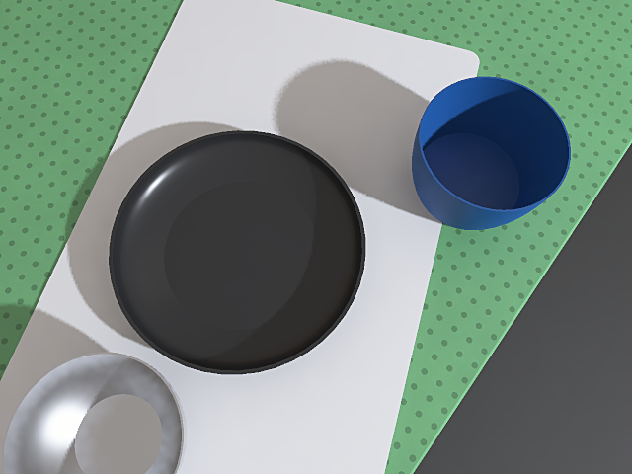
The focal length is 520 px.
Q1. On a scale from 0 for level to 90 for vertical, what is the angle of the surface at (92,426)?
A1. 0°

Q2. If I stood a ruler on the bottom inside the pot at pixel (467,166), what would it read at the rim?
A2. 5.9 centimetres

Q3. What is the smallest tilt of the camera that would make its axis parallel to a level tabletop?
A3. 71°

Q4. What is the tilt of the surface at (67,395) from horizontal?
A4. 54°

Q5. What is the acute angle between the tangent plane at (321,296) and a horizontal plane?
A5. 21°

